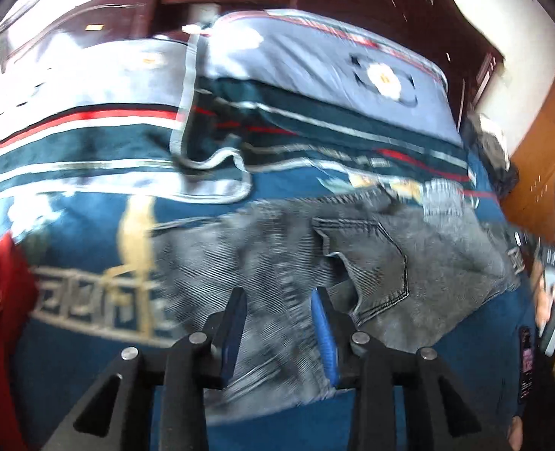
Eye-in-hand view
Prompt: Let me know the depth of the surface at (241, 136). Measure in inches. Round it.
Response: 13 in, roughly.

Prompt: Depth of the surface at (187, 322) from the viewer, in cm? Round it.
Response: That's 16 cm.

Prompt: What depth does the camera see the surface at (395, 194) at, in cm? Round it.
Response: The surface at (395, 194) sits about 35 cm away.

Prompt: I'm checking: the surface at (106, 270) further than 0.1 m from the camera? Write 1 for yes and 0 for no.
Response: 1

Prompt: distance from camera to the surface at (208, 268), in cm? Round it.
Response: 17 cm.

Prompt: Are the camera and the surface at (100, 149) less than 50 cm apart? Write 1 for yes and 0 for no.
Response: 1

